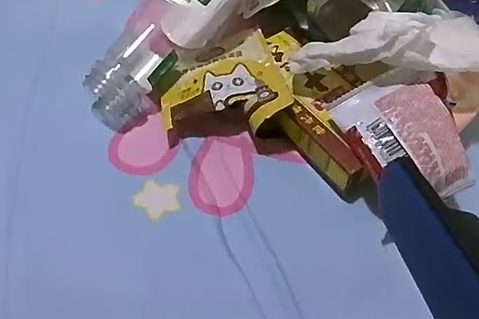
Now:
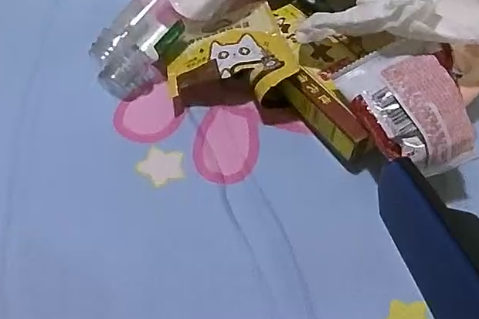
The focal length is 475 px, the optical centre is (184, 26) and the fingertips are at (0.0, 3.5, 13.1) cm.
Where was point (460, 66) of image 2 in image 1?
[453, 94]
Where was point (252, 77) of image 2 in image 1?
[246, 109]
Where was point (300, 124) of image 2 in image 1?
[295, 154]
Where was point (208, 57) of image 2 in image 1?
[201, 88]
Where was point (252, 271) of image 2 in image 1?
[248, 302]
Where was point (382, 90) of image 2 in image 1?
[375, 121]
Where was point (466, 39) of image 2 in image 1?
[459, 67]
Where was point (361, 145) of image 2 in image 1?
[355, 176]
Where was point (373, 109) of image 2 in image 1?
[367, 140]
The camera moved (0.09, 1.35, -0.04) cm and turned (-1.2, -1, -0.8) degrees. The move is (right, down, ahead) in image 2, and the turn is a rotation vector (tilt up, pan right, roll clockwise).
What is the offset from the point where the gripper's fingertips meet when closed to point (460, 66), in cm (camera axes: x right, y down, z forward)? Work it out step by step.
In image 1: (453, 94)
Lens distortion: too large to triangulate
Depth ≈ 26.0 cm
Right of the camera ≈ 17.2 cm
Down from the camera ≈ 2.5 cm
From the fingertips = (right, down, depth) - fingertips = (17.2, 2.5, 26.0) - (0.0, 3.5, 13.1) = (17.2, -1.0, 12.9) cm
Between the fingers? no
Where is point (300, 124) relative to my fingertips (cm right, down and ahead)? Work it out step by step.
In image 1: (295, 154)
Lens distortion: too large to triangulate
Depth ≈ 28.9 cm
Right of the camera ≈ 7.4 cm
Down from the camera ≈ 6.2 cm
From the fingertips = (right, down, depth) - fingertips = (7.4, 6.2, 28.9) - (0.0, 3.5, 13.1) = (7.4, 2.7, 15.8) cm
Between the fingers? no
